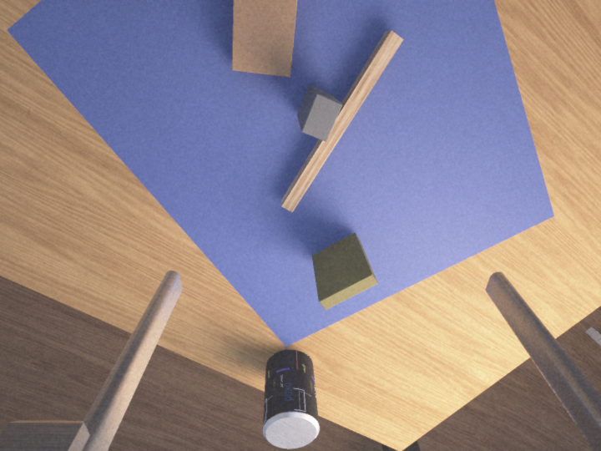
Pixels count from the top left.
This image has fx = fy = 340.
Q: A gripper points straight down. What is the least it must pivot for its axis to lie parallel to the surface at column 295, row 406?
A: 0 degrees
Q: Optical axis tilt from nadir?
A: 27 degrees
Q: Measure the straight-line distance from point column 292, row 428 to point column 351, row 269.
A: 227 mm
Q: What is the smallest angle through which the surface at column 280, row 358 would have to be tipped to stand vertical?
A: 0 degrees
